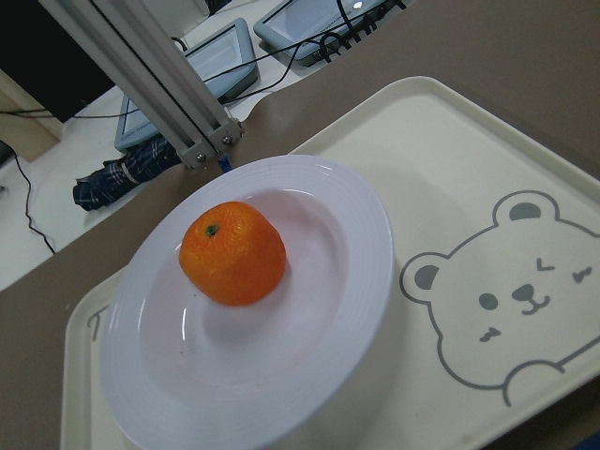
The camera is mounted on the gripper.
**Estimate depth: the orange at pixel <232, 252>. Report lengths in centimeters. Leave out the unit.**
28.5

**To grasp the orange at pixel <232, 252>, what opening width is needed? Report lengths in centimeters. Leave out the unit.**
7.3

